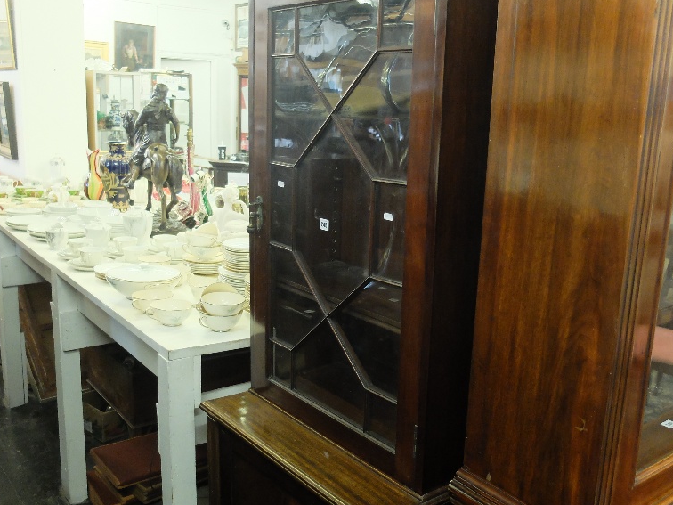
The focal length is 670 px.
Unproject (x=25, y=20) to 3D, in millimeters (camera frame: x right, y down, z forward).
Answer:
(-1947, -1452, 4290)

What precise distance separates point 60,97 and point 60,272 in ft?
8.04

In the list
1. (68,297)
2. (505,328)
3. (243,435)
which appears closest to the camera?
(505,328)

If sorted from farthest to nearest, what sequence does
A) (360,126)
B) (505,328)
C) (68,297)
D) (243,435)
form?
1. (68,297)
2. (243,435)
3. (360,126)
4. (505,328)

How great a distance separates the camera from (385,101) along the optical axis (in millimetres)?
1160

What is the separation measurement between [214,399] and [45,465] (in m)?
1.61

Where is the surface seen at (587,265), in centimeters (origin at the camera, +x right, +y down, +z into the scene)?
(34, 2, 89)

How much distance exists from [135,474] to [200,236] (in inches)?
36.0

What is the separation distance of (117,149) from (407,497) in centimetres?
288

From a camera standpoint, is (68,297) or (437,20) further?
(68,297)

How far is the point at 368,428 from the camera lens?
1286 mm

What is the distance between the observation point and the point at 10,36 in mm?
4391

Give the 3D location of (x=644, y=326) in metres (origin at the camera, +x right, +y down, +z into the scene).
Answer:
(0.41, 0.10, 0.89)

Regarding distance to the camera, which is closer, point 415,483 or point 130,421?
point 415,483

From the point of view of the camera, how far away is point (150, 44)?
357 inches

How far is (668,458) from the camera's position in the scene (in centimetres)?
105

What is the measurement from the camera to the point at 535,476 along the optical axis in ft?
3.27

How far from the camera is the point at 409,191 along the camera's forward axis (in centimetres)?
112

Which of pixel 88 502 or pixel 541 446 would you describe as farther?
pixel 88 502

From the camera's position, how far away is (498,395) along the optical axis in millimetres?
1049

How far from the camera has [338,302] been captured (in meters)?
1.32

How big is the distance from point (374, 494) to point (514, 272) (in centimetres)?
50

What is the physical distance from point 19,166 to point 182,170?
235 cm
